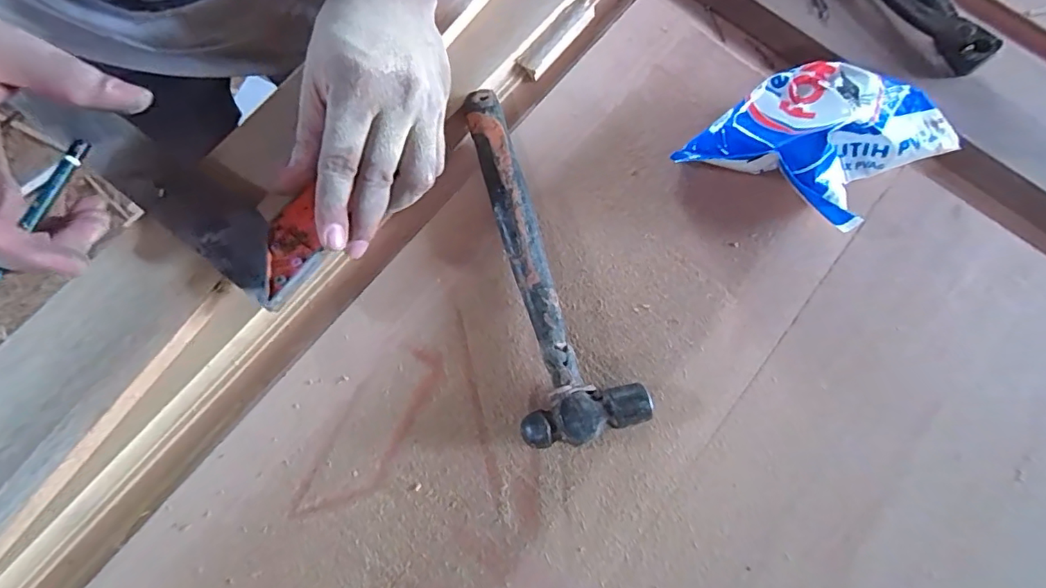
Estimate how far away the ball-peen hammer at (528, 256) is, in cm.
33.4
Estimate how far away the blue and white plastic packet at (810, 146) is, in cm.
34.5
